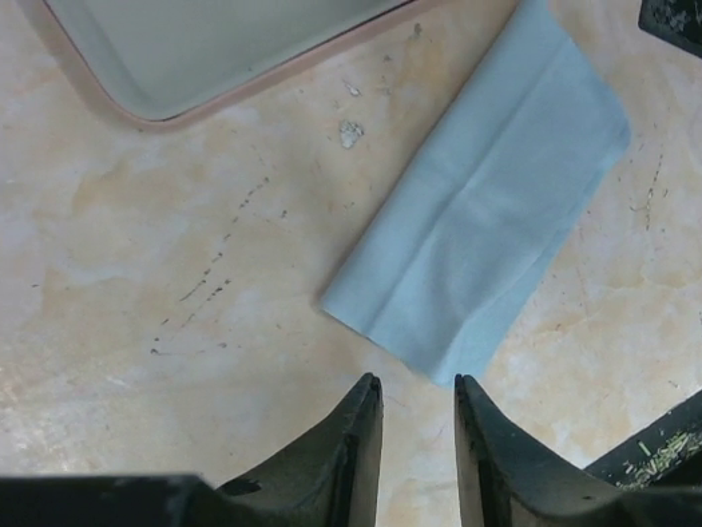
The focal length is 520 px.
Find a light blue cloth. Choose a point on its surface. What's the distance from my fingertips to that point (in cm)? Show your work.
Where the fingertips would meet: pixel (419, 389), depth ~ 14.9 cm
Light blue cloth: pixel (460, 244), depth ~ 19.6 cm
Forward = object depth - fingertip depth = 19.6 - 14.9 = 4.7 cm
Right of the fingertips ~ 1.6 cm
Down from the fingertips ~ -4.8 cm
Distance = sqrt(forward**2 + right**2 + down**2) = sqrt(4.7**2 + 1.6**2 + (-4.8)**2) = 6.9 cm
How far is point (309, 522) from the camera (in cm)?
5.5
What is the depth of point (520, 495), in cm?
6.8
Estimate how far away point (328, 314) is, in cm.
18.5
